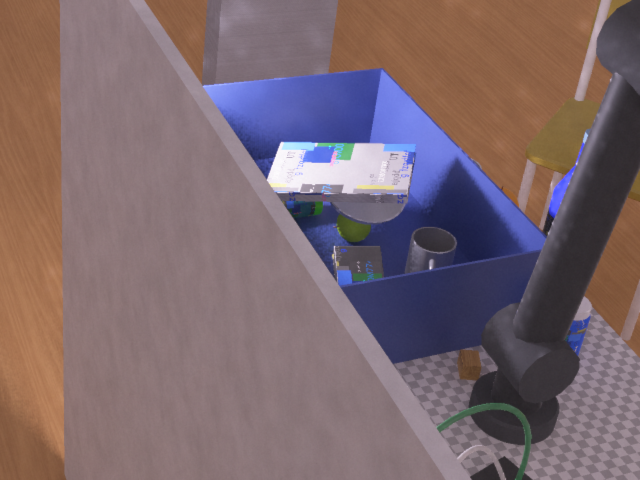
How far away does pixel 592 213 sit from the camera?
1.48 meters

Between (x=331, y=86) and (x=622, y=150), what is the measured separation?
84.5 centimetres

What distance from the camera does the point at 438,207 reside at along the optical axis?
2085 millimetres

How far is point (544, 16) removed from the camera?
5.07 metres

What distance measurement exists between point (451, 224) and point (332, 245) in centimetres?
21.8

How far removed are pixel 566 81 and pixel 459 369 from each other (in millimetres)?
3006

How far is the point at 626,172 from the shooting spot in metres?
1.45

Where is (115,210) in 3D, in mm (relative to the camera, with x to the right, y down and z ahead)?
(-316, -46, 1809)

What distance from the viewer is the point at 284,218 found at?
1.18 meters

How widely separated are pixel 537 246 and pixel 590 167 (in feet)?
1.23

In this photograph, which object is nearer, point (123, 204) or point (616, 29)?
point (616, 29)

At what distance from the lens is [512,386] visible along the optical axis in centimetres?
163.6

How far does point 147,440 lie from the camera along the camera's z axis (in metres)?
1.83

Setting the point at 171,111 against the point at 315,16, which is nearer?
the point at 171,111

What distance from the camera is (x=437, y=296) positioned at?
67.96 inches

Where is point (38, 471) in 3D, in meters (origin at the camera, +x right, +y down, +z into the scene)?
(-0.629, 0.517, 2.613)
